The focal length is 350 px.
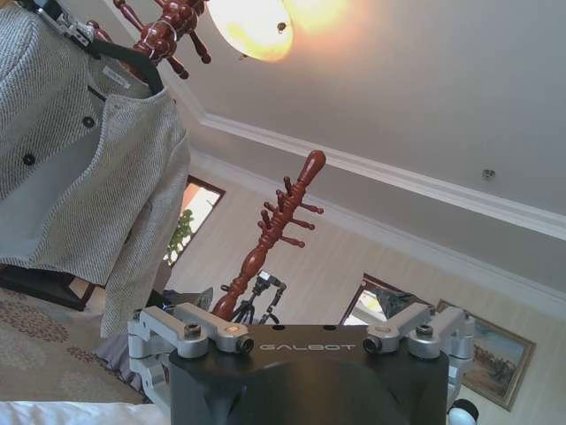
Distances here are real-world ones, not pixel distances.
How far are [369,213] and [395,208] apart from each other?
1.632 ft

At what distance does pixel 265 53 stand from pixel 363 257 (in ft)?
8.39

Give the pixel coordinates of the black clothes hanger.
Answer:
(125, 57)

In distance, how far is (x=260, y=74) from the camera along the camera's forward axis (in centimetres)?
291.2

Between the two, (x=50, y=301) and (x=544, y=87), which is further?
(x=50, y=301)

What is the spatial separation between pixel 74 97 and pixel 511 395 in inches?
140.83

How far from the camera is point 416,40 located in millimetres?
1825

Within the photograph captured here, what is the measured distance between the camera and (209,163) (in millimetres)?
5443

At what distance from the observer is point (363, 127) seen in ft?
8.99

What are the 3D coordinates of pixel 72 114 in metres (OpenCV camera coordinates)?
(-0.374, -0.182, 0.622)

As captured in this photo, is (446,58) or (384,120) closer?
(446,58)

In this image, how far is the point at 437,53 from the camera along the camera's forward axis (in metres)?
1.82

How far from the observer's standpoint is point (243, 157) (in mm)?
4546

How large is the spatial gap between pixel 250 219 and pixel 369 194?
176.9cm

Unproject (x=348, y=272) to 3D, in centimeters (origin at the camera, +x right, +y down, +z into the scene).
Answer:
(76.8, 62.5, 381.1)

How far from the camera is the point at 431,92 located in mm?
2072

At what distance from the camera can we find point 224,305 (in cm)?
144.7
